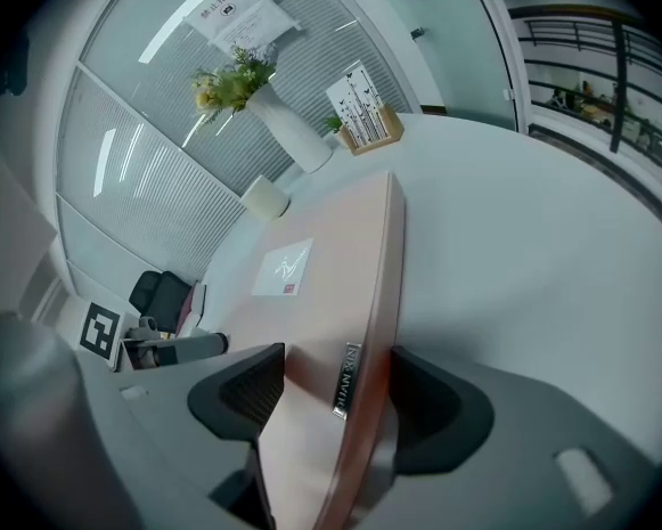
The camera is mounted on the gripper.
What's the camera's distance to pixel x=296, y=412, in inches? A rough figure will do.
Approximately 3 inches
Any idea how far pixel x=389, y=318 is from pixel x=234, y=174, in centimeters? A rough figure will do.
Approximately 107 centimeters
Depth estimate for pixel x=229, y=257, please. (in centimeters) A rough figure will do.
Approximately 55 centimeters
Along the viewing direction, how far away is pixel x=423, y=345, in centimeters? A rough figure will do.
Approximately 9 centimeters
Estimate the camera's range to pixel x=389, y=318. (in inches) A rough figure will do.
Approximately 4 inches
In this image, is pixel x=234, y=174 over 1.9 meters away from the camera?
Nope
